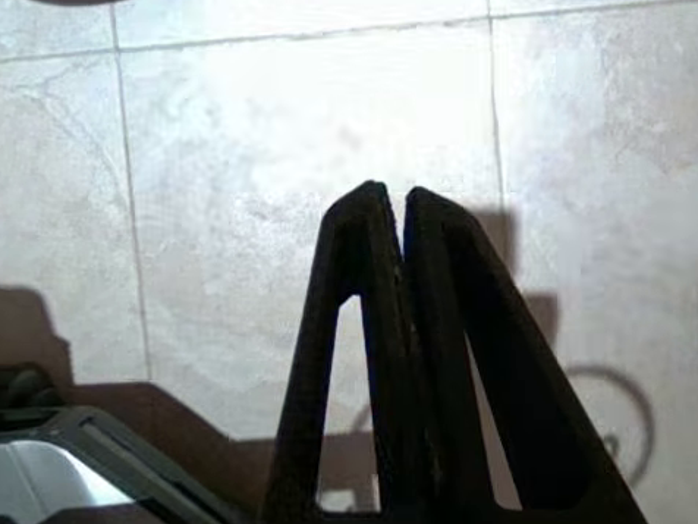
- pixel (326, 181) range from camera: 30.5 inches.
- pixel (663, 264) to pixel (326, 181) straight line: 11.1 inches.
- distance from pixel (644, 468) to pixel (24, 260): 21.7 inches.
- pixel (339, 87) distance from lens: 30.2 inches.
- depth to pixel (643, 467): 31.1 inches.
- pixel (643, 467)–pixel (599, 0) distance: 15.0 inches.
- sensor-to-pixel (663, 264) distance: 30.3 inches.
